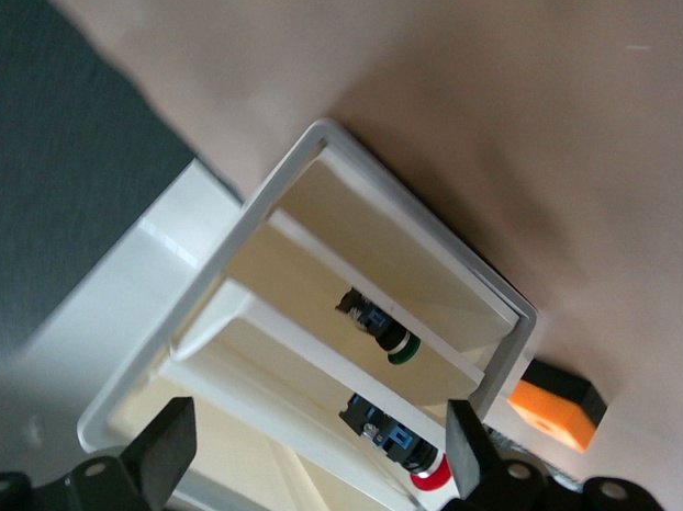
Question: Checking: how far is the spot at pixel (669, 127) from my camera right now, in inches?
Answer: 6.9in

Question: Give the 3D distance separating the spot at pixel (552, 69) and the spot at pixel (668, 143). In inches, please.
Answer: 2.3in

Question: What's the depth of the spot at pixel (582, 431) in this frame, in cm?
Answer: 47.9cm

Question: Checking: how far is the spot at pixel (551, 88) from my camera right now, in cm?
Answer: 19.7cm

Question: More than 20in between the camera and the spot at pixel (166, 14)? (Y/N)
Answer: N

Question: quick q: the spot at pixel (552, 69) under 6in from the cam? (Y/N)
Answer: N

